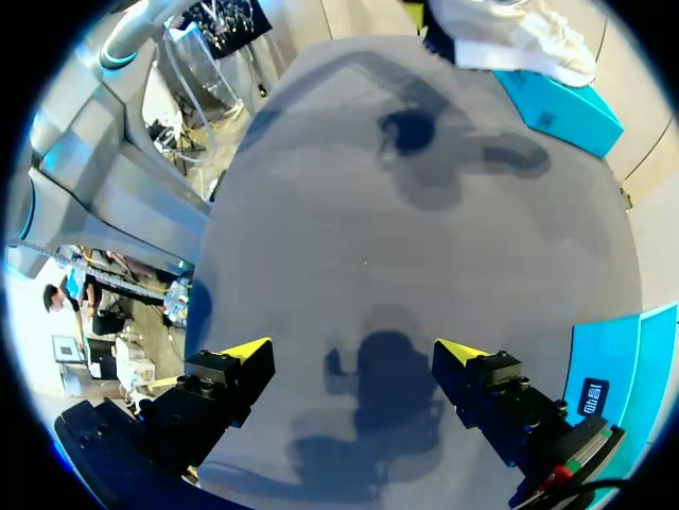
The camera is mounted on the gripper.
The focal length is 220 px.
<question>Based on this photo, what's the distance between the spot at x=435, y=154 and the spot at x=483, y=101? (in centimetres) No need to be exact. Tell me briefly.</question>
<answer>Roughly 24 centimetres.</answer>
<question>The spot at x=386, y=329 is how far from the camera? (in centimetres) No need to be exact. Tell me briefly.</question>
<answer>It's about 26 centimetres away.</answer>
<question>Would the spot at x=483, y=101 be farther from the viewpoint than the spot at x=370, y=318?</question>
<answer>Yes</answer>
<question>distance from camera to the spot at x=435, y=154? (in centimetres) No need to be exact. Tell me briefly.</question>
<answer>It's about 32 centimetres away.</answer>
